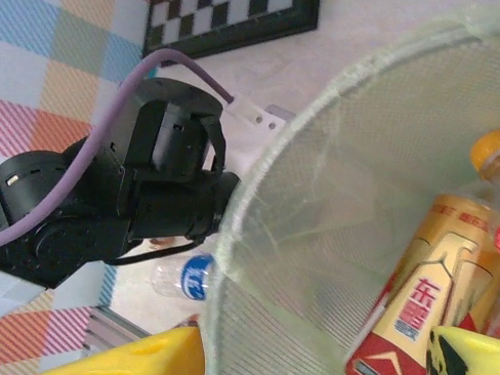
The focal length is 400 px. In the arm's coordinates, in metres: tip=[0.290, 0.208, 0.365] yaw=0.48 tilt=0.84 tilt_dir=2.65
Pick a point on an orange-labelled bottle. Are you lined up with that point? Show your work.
Orange-labelled bottle: pixel (464, 220)
Going straight down, the gripper lands at: (471, 305)
Error right in the image ≈ 0.001 m
Error up in the image ≈ 0.050 m
Image right, in the arm's axes = (cos(yaw), sin(yaw)) = (cos(0.48), sin(0.48)) = (0.887, 0.462)
Image up, in the arm's axes = (-sin(yaw), cos(yaw)) = (-0.462, 0.887)
Move = error right × image right + error up × image up = 0.001 × (0.887, 0.462) + 0.050 × (-0.462, 0.887) = (-0.022, 0.045) m
Goal = tip + move = (0.290, 0.208) + (-0.022, 0.045) = (0.268, 0.253) m
Distance to move = √((-0.022)² + 0.045²) = 0.050 m
Lined up (within 0.02 m)? 0.050 ≥ 0.02, so no
